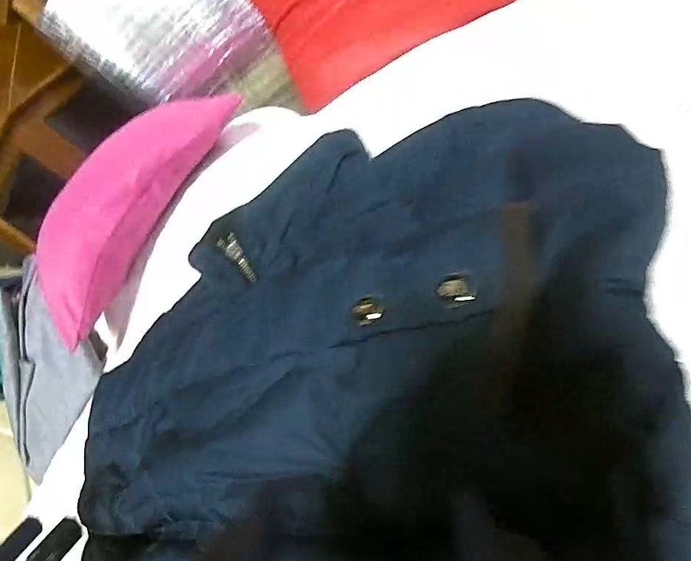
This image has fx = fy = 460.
From where the camera stands, is the spot at pixel [464, 474] or the spot at pixel [390, 398] closer?
Answer: That's the spot at pixel [464, 474].
How much distance separates the camera from the spot at pixel [655, 159]? Roughly is fine.
Answer: Estimated at 0.19 m.
How far is the spot at pixel [390, 398] from the spot at pixel [464, 474]? Roughly is fine.
Answer: Best guess: 0.05 m.
Is the spot at pixel [657, 135] less than 0.31 m from the camera? (yes/no)
Answer: Yes
In three-dimensional space, how far apart are the spot at pixel [657, 135] and the spot at pixel [612, 368]? Roughly is fine.
Answer: Roughly 0.16 m.
What is the range offset of the spot at pixel [10, 293] behind the spot at pixel [612, 368]? Roughly is fine.
Answer: The spot at pixel [10, 293] is farther by 0.57 m.
